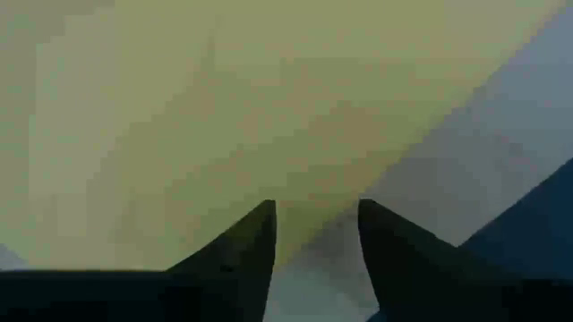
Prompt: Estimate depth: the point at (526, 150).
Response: About 114 mm

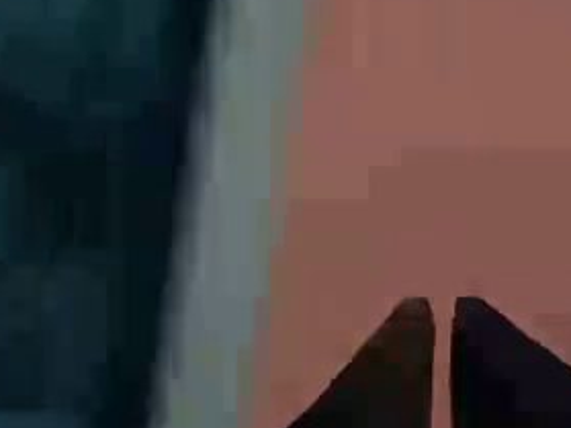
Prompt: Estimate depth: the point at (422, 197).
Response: About 177 mm

